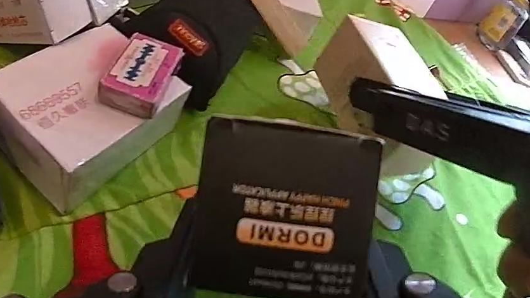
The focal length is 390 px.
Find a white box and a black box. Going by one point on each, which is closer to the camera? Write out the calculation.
White box: at (77, 124), depth ≈ 15.6 cm
Black box: at (290, 210), depth ≈ 8.6 cm
Compare the depths: 8.6 < 15.6
Answer: black box
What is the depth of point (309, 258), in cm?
8.4
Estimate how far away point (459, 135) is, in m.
0.137
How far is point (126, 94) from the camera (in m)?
0.167
